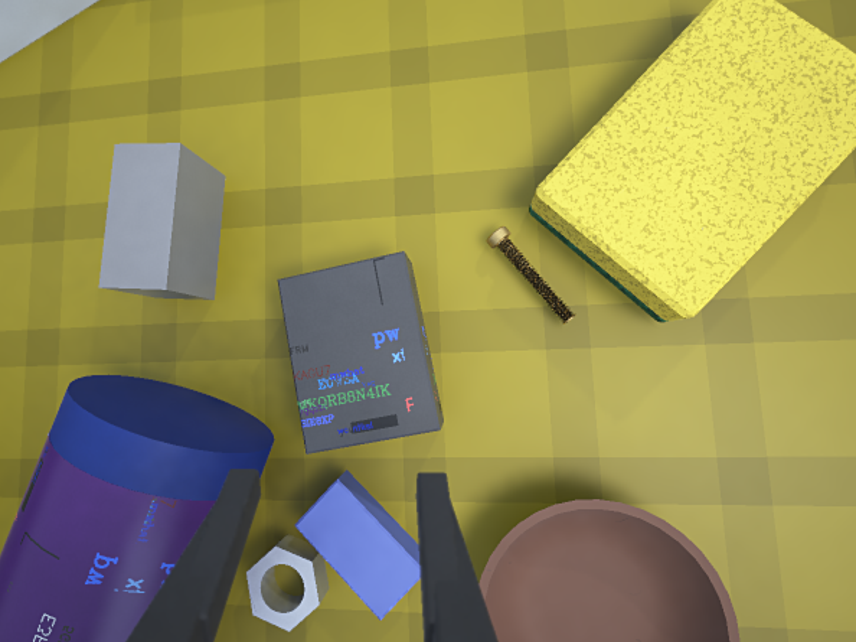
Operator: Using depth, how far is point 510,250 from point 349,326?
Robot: 68 mm.
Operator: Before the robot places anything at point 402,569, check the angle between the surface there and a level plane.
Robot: 0°.
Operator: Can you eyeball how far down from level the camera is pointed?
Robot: 84°.
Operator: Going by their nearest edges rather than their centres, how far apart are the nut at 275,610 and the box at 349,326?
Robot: 38 mm.
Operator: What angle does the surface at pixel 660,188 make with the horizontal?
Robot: 0°.
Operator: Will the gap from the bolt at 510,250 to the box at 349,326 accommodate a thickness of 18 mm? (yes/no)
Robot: Yes.
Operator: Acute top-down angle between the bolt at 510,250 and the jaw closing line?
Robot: 51°.
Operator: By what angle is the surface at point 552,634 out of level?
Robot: 0°.
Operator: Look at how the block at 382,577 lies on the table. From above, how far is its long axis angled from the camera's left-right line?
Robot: 43°.
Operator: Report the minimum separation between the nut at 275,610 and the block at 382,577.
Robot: 5 mm.
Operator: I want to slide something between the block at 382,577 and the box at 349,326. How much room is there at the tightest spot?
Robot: 12 mm.
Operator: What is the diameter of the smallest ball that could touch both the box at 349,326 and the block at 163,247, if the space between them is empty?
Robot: 38 mm.
